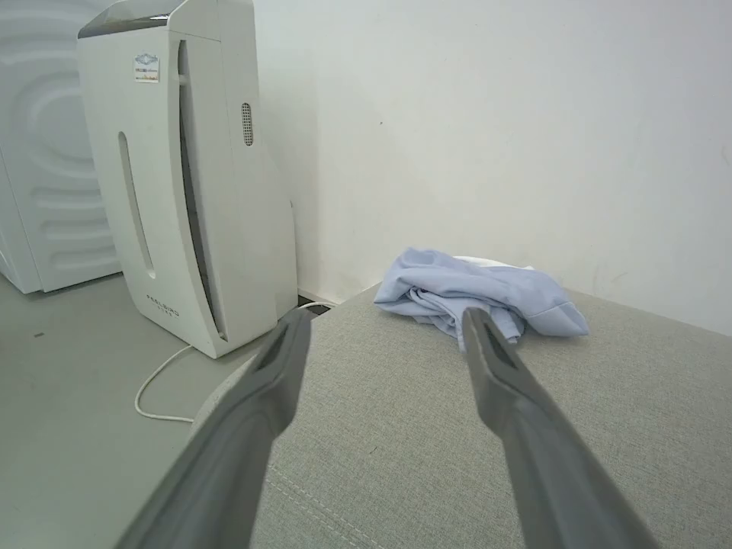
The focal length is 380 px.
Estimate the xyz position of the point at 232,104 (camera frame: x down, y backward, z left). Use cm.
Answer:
(-34.1, -76.5, 26.7)

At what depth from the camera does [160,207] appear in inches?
31.80

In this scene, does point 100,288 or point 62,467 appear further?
point 100,288

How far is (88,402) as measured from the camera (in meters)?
0.85

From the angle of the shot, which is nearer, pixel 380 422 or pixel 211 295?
pixel 380 422

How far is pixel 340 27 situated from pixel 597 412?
0.90m

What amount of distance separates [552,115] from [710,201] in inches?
11.46

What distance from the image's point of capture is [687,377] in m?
0.34

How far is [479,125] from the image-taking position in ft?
2.37

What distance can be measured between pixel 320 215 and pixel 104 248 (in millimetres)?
768

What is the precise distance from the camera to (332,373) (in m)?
0.38

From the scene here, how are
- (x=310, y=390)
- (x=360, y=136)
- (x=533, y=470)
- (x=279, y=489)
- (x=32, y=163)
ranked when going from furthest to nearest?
(x=32, y=163) > (x=360, y=136) > (x=310, y=390) > (x=279, y=489) > (x=533, y=470)

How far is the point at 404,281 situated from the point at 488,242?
1.434ft

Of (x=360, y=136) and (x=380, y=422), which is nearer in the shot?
(x=380, y=422)

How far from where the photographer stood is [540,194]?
0.70 metres

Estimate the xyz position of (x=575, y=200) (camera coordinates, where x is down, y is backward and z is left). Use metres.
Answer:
(-0.136, -0.663, -0.388)

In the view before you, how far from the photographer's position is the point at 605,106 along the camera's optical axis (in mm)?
584

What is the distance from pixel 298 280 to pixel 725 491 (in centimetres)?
112.5

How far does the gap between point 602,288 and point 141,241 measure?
1019mm

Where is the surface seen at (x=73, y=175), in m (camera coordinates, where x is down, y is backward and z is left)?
(-0.297, -1.173, 0.876)

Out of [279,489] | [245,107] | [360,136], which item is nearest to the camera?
[279,489]

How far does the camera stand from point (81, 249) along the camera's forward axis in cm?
125.9

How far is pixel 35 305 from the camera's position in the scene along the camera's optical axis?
1238mm
